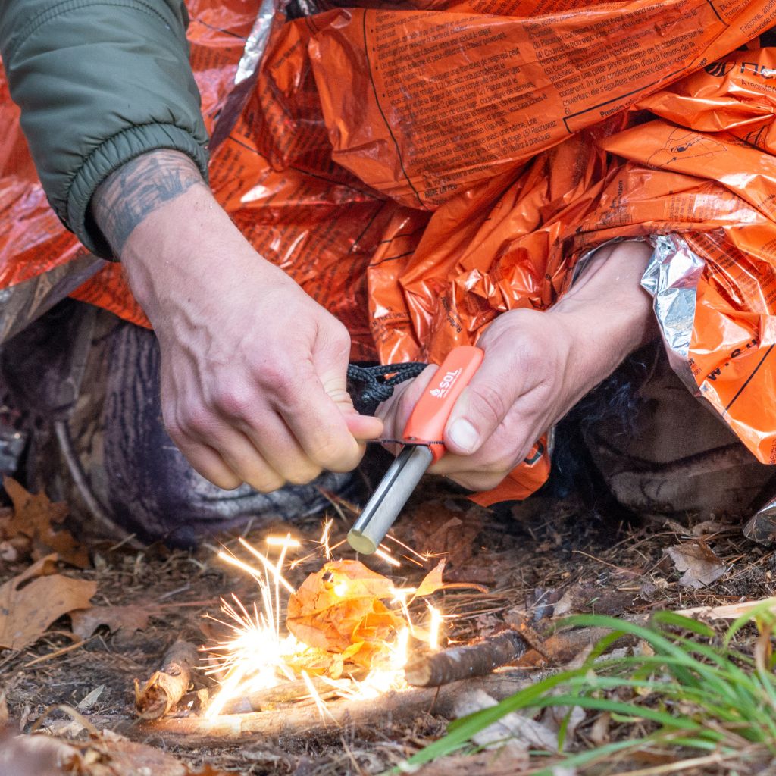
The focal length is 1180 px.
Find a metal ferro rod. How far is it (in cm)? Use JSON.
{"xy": [389, 499], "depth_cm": 61.6}
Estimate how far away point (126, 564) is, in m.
0.910
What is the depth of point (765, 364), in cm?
68.4
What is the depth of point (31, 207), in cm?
87.3
